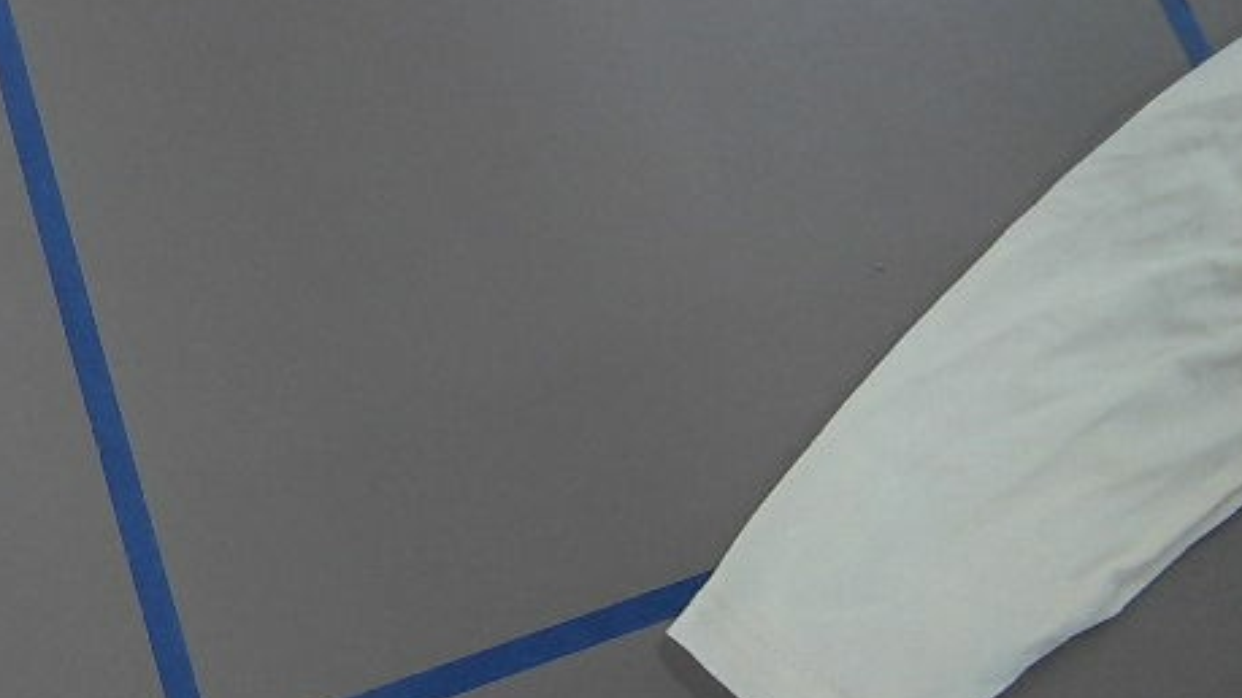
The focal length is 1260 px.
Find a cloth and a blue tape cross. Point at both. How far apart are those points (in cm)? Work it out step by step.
Cloth: pixel (1145, 350), depth ≈ 41.4 cm
Blue tape cross: pixel (133, 520), depth ≈ 38.8 cm
Gap in the image plane ≈ 33.0 cm
Depth gap = 41.4 − 38.8 = 2.6 cm
Straight-line distance = √(gap in the image plane² + depth gap²) = √(33.0² + 2.6²) = 33.1 cm
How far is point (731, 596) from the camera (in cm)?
38.6
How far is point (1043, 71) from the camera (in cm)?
44.3
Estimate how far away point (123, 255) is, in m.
0.409
